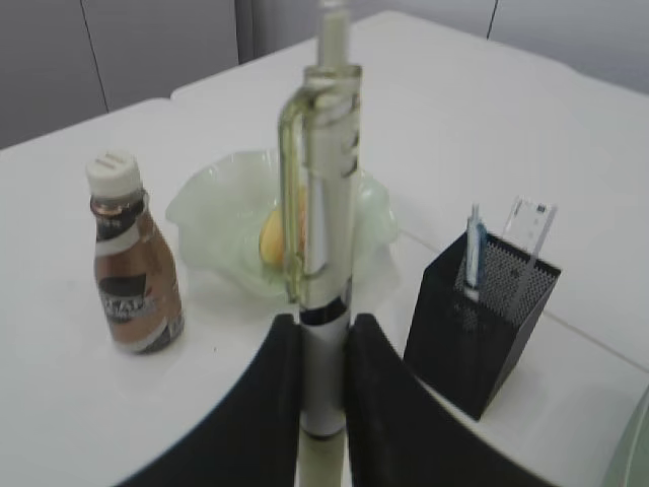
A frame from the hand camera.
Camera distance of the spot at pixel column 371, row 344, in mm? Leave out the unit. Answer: 99
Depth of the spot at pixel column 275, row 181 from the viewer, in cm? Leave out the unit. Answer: 56.7
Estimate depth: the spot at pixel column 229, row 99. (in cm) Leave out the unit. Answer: 78.6
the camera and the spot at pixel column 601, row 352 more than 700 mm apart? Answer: no
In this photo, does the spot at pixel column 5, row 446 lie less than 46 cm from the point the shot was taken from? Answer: yes
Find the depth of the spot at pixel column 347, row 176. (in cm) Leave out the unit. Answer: 9.5
